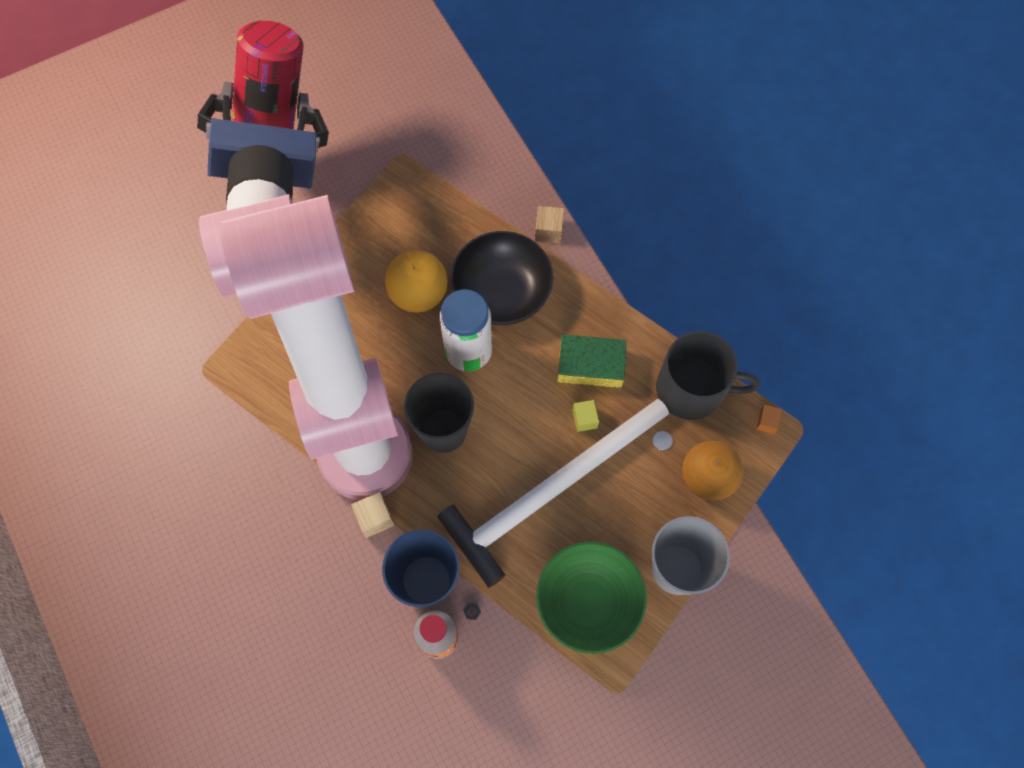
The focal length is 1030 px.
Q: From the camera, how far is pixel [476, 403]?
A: 1.37 meters
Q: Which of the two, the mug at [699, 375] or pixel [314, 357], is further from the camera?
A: The mug at [699, 375]
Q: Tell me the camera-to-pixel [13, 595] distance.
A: 1.22 meters
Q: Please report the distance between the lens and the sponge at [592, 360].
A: 1.35 meters
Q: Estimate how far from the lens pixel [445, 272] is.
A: 1.38 meters
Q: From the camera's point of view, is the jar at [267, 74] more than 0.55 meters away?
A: Yes
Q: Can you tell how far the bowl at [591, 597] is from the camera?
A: 1.28 meters
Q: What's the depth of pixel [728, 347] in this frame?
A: 1.30 meters
